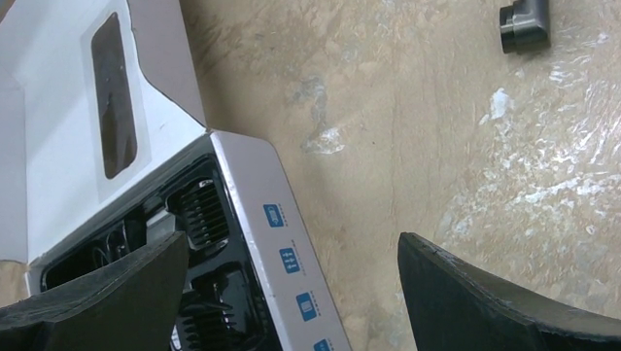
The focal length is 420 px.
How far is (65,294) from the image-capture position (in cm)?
8.6

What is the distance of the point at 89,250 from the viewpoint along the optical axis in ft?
1.176

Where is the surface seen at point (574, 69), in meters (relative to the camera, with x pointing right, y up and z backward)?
(0.132, 0.053, -0.214)

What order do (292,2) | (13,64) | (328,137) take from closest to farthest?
(328,137) < (292,2) < (13,64)

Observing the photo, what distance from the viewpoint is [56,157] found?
381 millimetres

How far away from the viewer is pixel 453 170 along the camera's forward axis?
24.4 centimetres

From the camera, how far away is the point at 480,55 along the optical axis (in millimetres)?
238

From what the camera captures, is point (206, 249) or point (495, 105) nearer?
point (495, 105)

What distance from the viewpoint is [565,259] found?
214mm

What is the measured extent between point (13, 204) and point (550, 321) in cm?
46.2

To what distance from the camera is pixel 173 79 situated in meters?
0.254

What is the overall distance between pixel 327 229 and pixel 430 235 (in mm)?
69

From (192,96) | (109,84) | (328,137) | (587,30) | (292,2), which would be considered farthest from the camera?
(109,84)

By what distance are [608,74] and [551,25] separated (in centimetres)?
3.7

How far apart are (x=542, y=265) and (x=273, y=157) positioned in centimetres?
17.7

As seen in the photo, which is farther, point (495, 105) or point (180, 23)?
point (180, 23)

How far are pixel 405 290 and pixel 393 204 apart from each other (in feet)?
0.413

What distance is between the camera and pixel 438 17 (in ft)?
0.824

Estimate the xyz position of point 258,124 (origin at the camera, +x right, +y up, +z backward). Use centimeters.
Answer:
(-4.0, 3.8, -32.0)

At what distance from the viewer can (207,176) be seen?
0.275 metres

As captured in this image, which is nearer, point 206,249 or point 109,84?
point 206,249

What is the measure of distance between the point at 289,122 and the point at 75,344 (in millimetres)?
244

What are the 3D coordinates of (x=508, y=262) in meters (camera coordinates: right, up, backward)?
(0.105, -0.046, -0.227)
